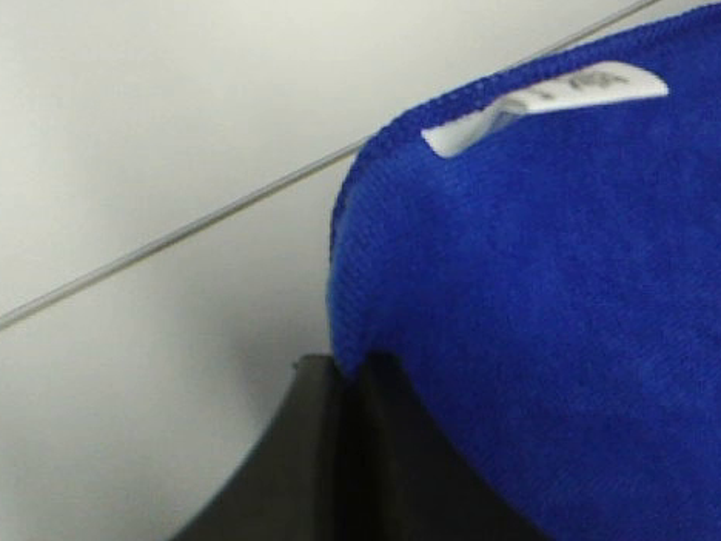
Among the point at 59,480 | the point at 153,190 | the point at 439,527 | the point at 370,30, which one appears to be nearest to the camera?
the point at 439,527

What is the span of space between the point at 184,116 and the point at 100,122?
0.090ft

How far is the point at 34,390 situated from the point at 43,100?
0.320 feet

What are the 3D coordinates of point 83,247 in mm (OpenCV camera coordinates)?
(-86, -7, 236)

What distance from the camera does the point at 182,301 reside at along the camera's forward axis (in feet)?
0.77

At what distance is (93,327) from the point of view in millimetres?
229

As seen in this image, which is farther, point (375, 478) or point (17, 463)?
point (17, 463)

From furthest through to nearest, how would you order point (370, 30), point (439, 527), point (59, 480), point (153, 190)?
point (370, 30) → point (153, 190) → point (59, 480) → point (439, 527)

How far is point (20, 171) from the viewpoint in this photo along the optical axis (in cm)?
24.3

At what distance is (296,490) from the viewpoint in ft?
0.27

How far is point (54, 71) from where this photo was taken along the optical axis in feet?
0.84

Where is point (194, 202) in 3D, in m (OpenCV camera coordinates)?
(-0.054, -0.022, 0.245)

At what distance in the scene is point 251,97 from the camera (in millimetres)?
260

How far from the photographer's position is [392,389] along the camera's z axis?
105 millimetres

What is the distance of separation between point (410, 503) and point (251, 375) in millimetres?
154

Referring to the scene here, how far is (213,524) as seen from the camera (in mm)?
75

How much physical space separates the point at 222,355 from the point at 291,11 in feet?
0.43

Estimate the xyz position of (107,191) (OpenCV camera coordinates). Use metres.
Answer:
(-0.082, -0.025, 0.244)

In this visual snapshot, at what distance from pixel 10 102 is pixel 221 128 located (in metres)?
0.07

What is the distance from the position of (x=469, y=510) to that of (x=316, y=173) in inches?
7.31

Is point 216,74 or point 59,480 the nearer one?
point 59,480

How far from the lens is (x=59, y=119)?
0.822 feet

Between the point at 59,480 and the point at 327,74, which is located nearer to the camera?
the point at 59,480
